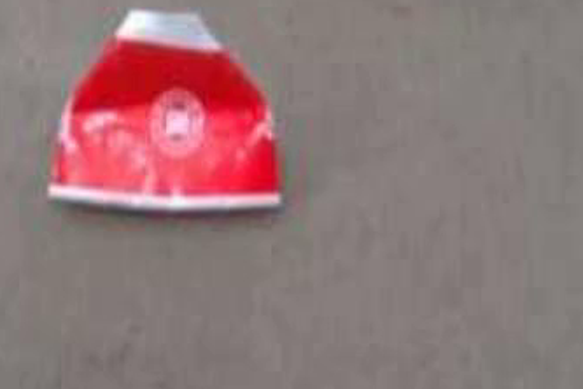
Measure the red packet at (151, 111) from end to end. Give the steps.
Physical size ≈ 14.9 cm
Edges: (67, 106), (271, 120)
Size in pixels = √((271 − 67)² + (120 − 106)²) = 204 px
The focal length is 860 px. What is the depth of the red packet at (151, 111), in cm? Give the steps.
Distance = focal length × physical size ÷ size in pixels = 860 × 14.9 ÷ 204 = 62.8 cm
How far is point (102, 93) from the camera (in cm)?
62.1
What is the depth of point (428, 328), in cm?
53.9
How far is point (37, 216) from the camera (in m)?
0.591
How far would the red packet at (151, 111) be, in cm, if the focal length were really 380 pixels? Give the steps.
Distance = focal length × physical size ÷ size in pixels = 380 × 14.9 ÷ 204 = 27.8 cm
